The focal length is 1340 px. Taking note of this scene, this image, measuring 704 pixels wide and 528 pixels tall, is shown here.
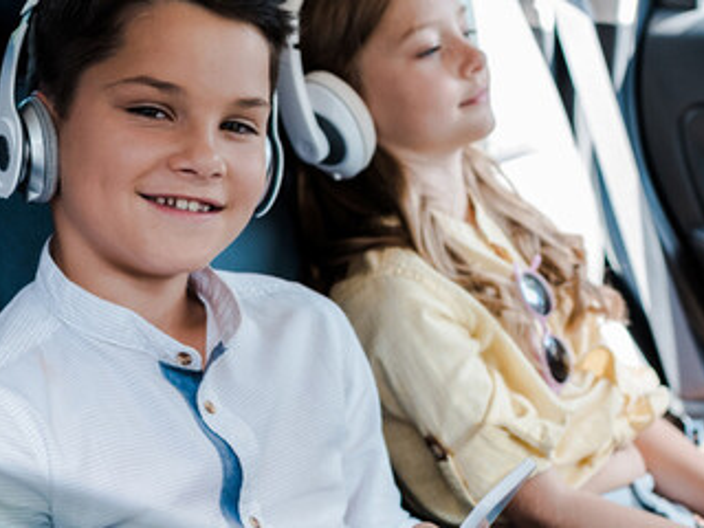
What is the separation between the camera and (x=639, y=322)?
54.9 inches

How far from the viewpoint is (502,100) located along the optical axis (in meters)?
1.23

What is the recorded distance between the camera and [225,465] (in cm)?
97

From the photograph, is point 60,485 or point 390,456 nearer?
point 60,485

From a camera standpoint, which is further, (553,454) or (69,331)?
(553,454)

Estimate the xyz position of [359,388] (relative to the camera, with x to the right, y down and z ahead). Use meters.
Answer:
(0.01, 0.10, 1.10)

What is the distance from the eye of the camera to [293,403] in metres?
1.04

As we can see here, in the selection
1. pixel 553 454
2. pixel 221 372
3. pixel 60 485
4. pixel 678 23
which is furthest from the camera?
pixel 678 23

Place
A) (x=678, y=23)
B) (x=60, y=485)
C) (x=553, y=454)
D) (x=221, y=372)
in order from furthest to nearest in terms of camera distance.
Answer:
(x=678, y=23) → (x=553, y=454) → (x=221, y=372) → (x=60, y=485)

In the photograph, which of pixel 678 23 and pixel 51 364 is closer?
pixel 51 364

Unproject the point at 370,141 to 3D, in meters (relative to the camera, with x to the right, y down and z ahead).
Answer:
(0.02, -0.11, 1.16)

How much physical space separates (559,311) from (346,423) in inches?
12.0

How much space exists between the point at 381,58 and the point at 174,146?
281 millimetres

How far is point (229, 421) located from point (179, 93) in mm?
241

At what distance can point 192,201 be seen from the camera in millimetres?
965

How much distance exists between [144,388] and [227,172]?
17 centimetres

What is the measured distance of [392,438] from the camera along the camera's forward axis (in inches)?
44.9

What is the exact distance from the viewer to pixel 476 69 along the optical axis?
1.19m

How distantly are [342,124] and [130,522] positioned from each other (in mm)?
533

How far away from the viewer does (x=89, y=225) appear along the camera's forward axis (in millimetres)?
941

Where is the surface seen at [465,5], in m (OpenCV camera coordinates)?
(0.10, -0.22, 1.17)

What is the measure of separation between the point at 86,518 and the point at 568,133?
728 mm

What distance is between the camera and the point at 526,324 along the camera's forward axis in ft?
4.01
